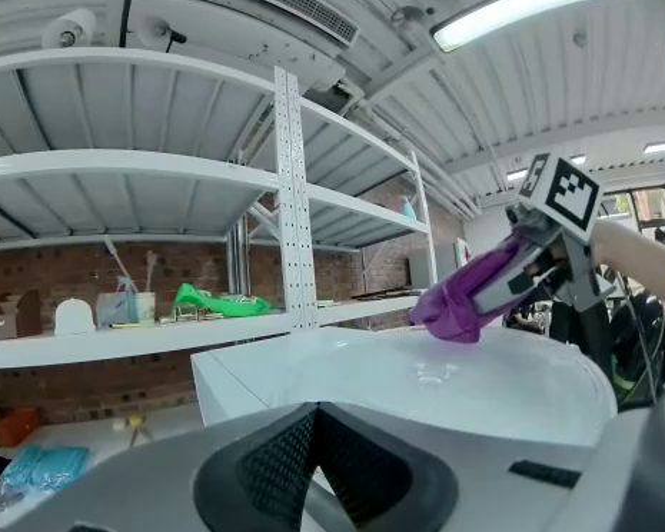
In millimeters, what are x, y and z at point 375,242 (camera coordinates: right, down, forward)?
(319, -179, 1620)

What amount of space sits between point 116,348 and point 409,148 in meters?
2.668

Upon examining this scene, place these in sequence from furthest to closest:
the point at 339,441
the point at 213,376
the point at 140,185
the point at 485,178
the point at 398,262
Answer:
the point at 485,178 → the point at 398,262 → the point at 140,185 → the point at 213,376 → the point at 339,441

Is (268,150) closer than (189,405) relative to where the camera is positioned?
No

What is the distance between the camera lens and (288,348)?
30.8 cm

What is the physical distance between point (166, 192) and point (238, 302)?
1.435 ft

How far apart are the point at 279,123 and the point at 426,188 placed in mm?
3041

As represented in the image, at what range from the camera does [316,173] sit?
1.421 meters

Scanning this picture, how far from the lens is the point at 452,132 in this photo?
245.7 cm

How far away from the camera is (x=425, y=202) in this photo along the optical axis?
140.2 cm

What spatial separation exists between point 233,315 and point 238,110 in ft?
2.774

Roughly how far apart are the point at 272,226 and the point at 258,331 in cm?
38.7

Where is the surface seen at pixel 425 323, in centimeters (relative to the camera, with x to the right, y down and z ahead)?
(12.0, 7.1, 25.9)

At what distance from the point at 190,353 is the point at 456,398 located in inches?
46.59

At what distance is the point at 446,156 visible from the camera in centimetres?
300.9

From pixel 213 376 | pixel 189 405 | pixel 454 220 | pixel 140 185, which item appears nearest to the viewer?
pixel 213 376

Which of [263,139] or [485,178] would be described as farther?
[485,178]

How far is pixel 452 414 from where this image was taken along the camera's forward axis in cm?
11.1

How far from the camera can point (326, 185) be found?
1588 mm

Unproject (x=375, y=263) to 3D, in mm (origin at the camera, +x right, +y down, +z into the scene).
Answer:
(412, -25, 2078)

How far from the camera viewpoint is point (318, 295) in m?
1.531

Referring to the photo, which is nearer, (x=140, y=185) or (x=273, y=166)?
(x=140, y=185)

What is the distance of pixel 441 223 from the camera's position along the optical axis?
3.660 meters
